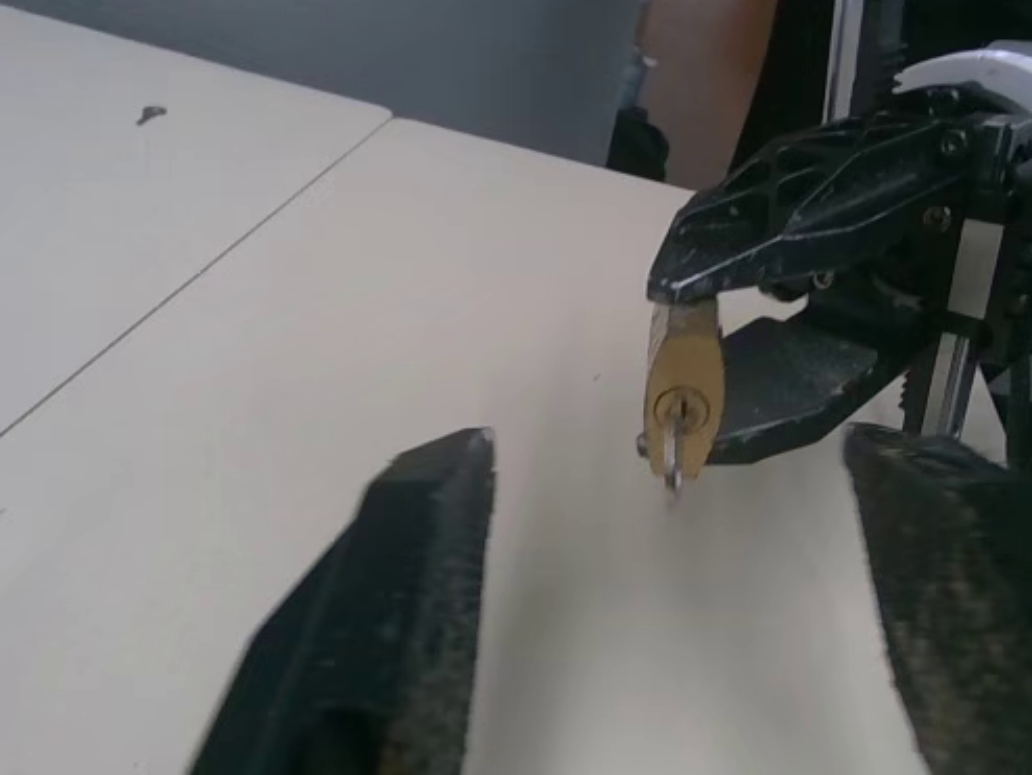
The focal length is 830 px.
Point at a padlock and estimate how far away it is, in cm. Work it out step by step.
Position in the image: (682, 387)
Opposite edges: (675, 488), (693, 303)
Size in pixels = √((693 − 675)² + (488 − 303)²) = 186 px
Physical size ≈ 2.6 cm
Distance from the camera = focal length × physical size ÷ size in pixels = 830 × 2.6 ÷ 186 = 11.6 cm
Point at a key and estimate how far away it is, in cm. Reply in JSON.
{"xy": [669, 462], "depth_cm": 11.5}
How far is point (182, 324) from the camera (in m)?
0.311
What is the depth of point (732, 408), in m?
0.136
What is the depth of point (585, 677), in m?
0.233
